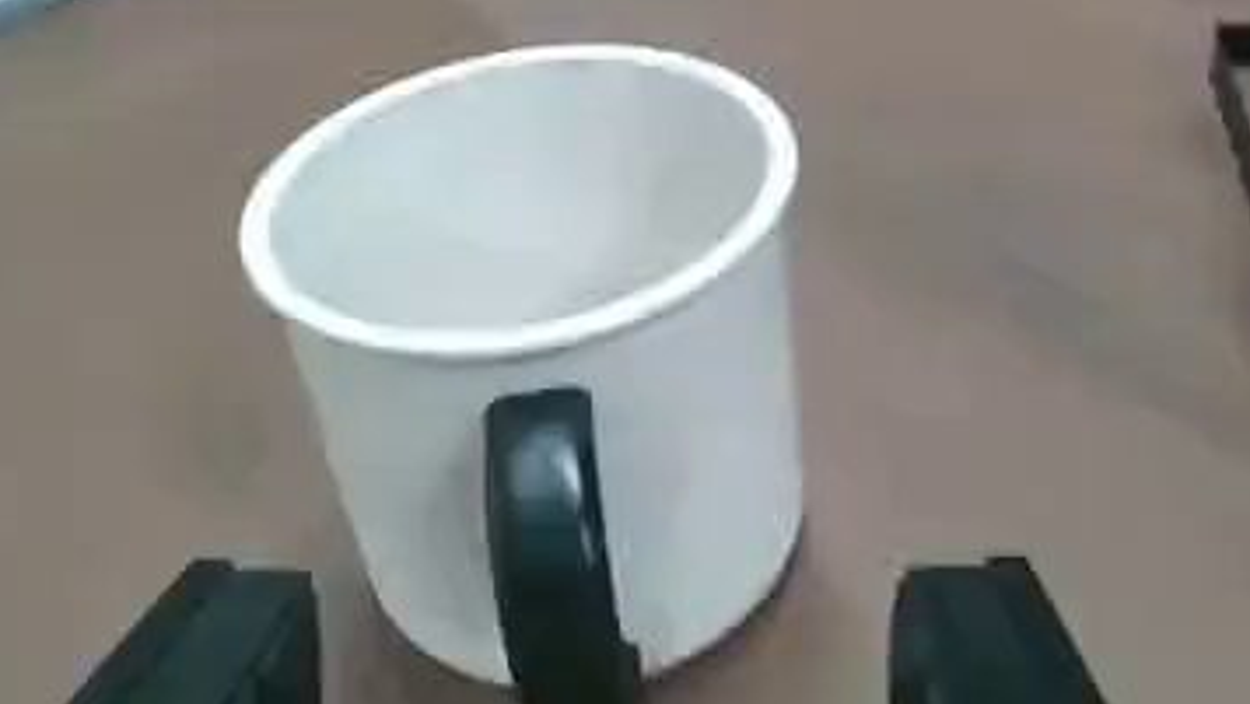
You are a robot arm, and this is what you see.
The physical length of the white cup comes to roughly 4.7 inches.
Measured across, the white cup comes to 3.2 inches.
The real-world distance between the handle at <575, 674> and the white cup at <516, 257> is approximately 4.5 inches.
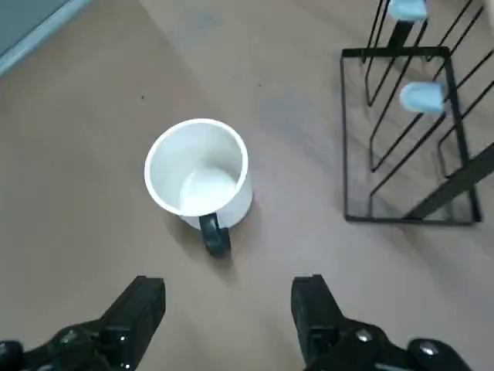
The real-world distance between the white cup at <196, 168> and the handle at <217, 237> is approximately 4.5 inches.
